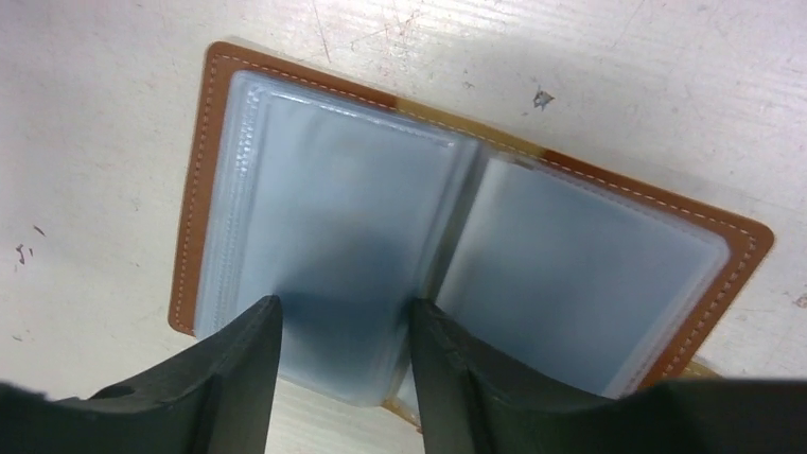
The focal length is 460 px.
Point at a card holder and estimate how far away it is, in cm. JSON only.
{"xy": [378, 203], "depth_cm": 13.2}
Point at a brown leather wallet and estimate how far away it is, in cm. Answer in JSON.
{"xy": [746, 234], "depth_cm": 12.6}
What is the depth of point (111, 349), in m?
0.19
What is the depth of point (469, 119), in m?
0.13
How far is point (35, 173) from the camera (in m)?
0.17
